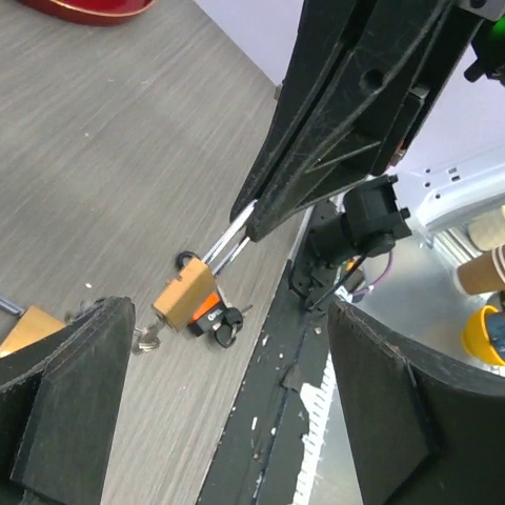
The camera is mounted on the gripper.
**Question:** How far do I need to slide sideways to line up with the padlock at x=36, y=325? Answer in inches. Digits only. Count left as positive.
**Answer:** 6.2

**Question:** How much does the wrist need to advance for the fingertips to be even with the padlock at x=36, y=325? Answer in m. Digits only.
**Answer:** 0.086

